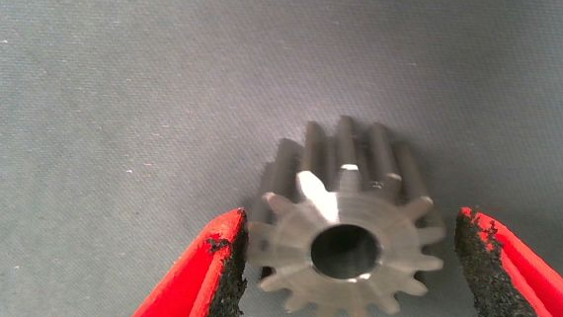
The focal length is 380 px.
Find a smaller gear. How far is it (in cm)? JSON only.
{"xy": [344, 240], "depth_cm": 9.0}
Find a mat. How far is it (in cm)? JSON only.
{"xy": [316, 7], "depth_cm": 8.6}
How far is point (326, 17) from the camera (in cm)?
8.7
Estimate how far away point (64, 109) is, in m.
0.095
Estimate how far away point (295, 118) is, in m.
0.097
